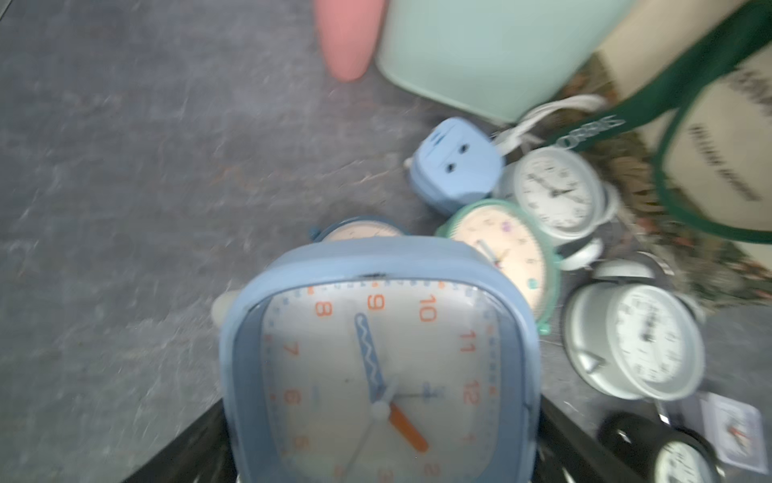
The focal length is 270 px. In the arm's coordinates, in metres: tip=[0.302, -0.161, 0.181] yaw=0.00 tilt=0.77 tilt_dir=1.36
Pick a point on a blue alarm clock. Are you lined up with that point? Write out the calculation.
Blue alarm clock: pixel (328, 386)
Spot straight below the gripper: (383, 397)
Gap right in the picture ≈ -0.020 m
Gap up in the picture ≈ 0.006 m
Picture right, in the arm's axes = (cos(yaw), sin(yaw)) = (cos(0.00), sin(0.00)) = (1.000, 0.000)
Picture up, in the arm's axes = (-sin(yaw), cos(yaw)) = (0.000, 1.000)
Move = gap right × picture right + gap up × picture up = -0.020 × (1.000, 0.000) + 0.006 × (0.000, 1.000) = (-0.020, 0.006) m
Target = tip + move = (0.302, -0.161) + (-0.020, 0.006) = (0.282, -0.155) m
Length of the move = √((-0.020)² + 0.006²) = 0.021 m
Lined up (within 0.02 m)? 0.021 ≥ 0.02, so no
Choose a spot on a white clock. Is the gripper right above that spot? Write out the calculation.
White clock: pixel (631, 333)
Spot straight below the gripper: (383, 397)
Gap right in the picture ≈ 0.284 m
Gap up in the picture ≈ 0.015 m
Picture right, in the arm's axes = (cos(yaw), sin(yaw)) = (cos(0.00), sin(0.00)) = (1.000, 0.000)
Picture up, in the arm's axes = (-sin(yaw), cos(yaw)) = (0.000, 1.000)
Move = gap right × picture right + gap up × picture up = 0.284 × (1.000, 0.000) + 0.015 × (0.000, 1.000) = (0.284, 0.015) m
Target = tip + move = (0.302, -0.161) + (0.284, 0.015) = (0.586, -0.146) m
Length of the move = √(0.284² + 0.015²) = 0.284 m
Lined up (within 0.02 m)? 0.284 ≥ 0.02, so no
